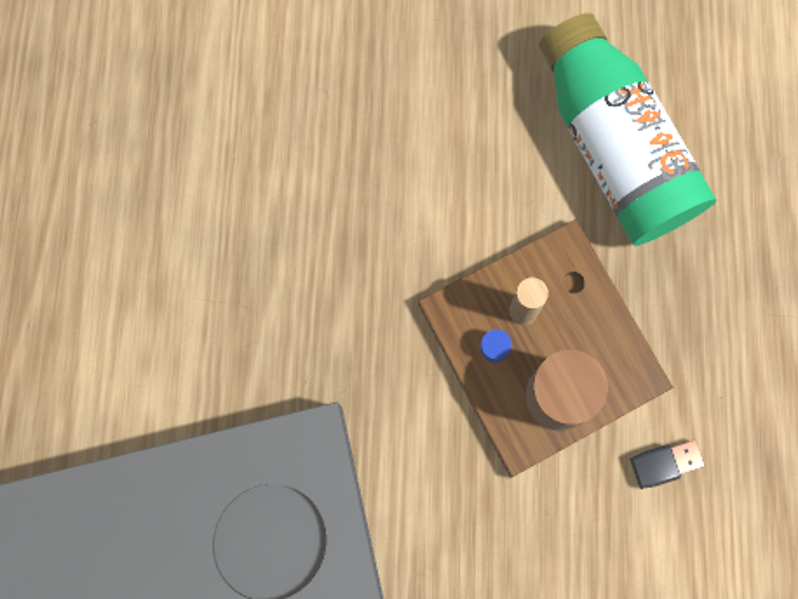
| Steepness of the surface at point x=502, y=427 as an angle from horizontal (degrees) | 0 deg |
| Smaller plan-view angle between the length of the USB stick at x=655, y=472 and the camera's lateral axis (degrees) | 16 deg |
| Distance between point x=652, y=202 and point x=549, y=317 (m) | 0.070 m |
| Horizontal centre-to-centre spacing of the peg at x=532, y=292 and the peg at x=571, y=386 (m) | 0.041 m |
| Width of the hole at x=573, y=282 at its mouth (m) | 0.010 m |
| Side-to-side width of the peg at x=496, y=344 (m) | 0.013 m |
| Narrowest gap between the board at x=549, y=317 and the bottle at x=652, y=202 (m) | 0.017 m |
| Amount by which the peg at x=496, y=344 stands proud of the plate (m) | 0.013 m |
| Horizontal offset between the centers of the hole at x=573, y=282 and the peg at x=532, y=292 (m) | 0.027 m |
